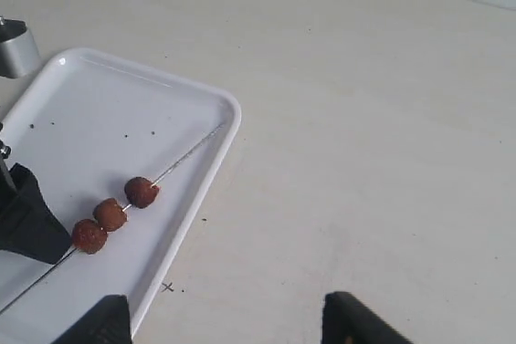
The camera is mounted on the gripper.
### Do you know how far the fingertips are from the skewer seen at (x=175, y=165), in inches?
10.8

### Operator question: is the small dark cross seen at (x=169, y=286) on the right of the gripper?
No

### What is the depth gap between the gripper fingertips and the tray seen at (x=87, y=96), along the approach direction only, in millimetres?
331

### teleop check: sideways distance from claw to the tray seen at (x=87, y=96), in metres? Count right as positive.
-0.123

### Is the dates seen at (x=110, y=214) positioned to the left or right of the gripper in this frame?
left

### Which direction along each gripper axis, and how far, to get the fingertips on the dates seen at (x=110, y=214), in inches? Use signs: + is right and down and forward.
-3.3, 2.2, 8.5

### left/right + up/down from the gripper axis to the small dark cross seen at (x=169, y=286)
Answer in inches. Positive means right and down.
-1.5, 4.1

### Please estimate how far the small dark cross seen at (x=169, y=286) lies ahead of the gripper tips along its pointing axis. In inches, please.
7.6

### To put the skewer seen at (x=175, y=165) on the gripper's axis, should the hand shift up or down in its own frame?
down

